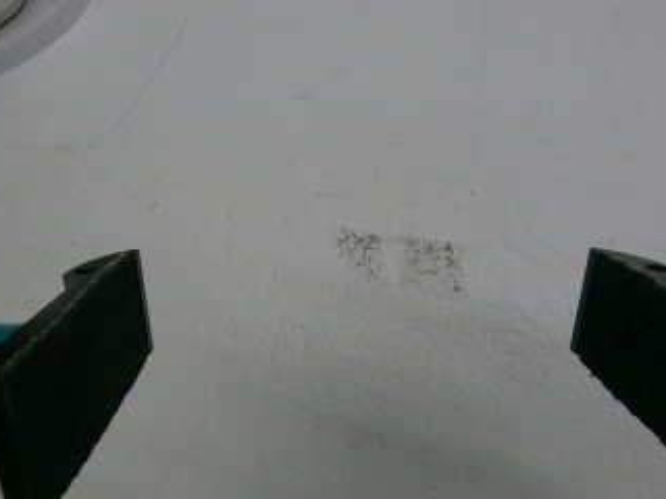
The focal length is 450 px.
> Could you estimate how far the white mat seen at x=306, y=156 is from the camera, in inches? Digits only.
8.6
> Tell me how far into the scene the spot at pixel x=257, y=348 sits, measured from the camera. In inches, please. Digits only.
6.7
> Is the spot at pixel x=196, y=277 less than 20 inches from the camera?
yes
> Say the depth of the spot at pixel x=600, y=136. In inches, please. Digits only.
7.6
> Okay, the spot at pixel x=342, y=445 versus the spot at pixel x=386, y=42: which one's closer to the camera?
spot at pixel x=342, y=445
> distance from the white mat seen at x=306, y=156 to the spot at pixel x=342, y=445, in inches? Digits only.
5.2
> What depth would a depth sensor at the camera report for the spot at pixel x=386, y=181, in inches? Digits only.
7.9
